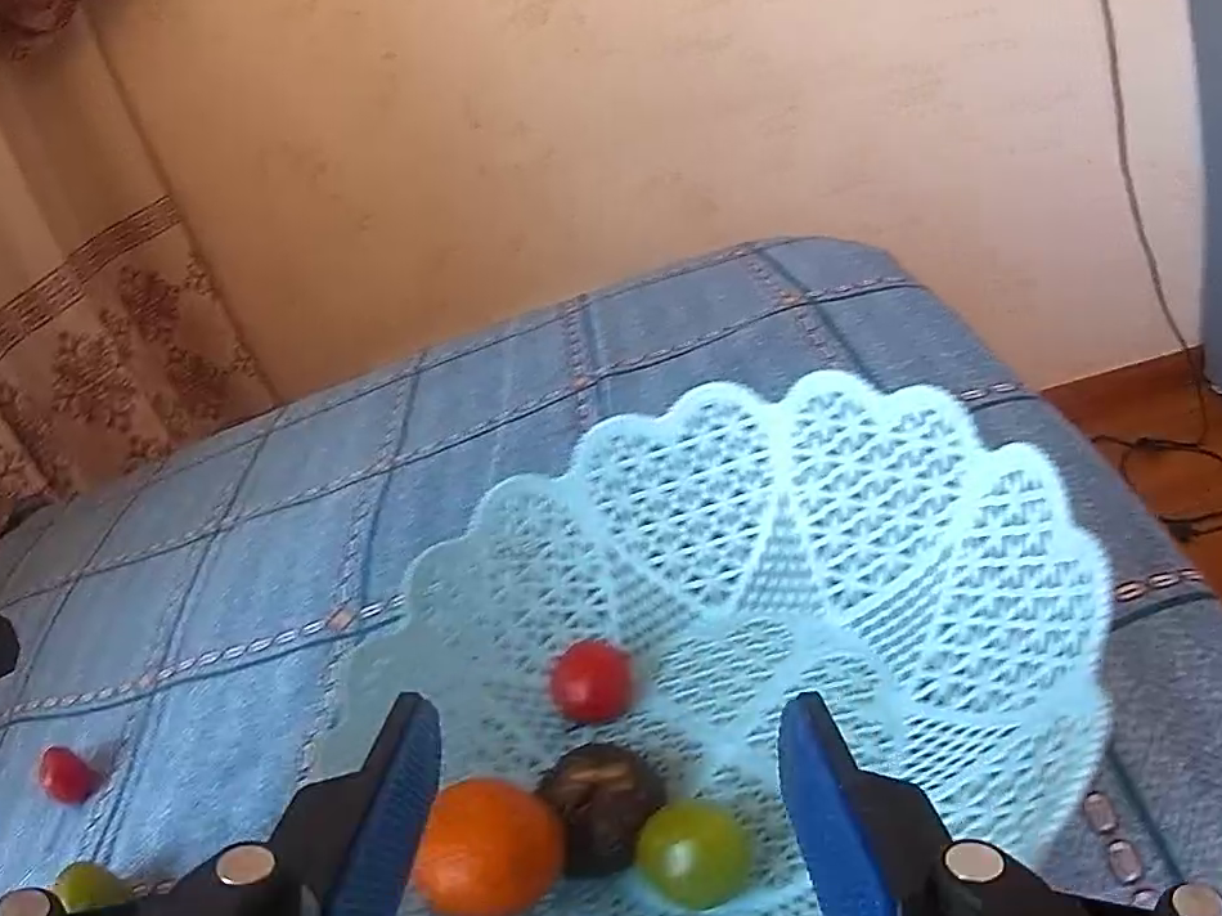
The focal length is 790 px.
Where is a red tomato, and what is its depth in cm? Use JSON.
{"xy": [589, 678], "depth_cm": 24.6}
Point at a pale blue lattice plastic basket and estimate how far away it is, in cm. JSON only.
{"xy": [934, 547], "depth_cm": 22.1}
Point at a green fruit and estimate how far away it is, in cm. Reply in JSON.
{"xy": [692, 852], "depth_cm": 17.7}
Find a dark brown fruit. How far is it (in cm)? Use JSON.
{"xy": [606, 804], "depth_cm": 20.1}
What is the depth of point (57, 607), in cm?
44.1
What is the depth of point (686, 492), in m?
0.282
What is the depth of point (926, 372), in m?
0.341
